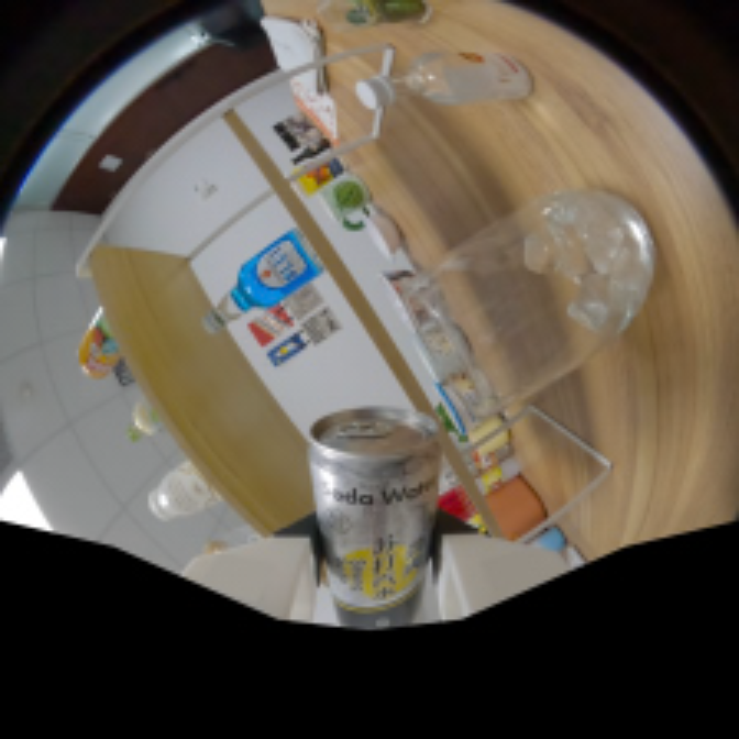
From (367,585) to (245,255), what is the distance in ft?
7.098

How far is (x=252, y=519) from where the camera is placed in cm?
20.4

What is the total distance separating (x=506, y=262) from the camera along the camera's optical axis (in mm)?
81

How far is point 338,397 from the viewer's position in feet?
6.993

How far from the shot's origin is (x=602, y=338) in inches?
3.38

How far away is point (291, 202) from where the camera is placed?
148 millimetres

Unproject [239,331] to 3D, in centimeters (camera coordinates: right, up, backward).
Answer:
(-96.4, 29.6, -196.8)

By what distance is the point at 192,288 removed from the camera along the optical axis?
0.312 metres

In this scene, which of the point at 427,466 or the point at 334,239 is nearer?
the point at 427,466

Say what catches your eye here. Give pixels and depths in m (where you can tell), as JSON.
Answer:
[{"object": "white label", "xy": [272, 272], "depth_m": 0.172}, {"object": "white cap", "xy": [367, 94]}, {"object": "clear glass", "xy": [562, 282]}, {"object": "wooden table", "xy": [661, 150]}, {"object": "wooden shelf", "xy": [183, 364], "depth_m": 0.230}, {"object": "soda water can", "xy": [377, 516]}]

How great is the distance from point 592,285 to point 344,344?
1.987 m

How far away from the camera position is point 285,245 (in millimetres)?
169

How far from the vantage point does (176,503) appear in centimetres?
21.7

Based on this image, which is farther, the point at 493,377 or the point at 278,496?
the point at 278,496

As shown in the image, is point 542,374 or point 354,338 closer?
point 542,374

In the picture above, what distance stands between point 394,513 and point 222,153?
266.4cm

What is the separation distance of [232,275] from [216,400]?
1.964m

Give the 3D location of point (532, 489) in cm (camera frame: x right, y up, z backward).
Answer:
(45.6, -33.2, -66.4)
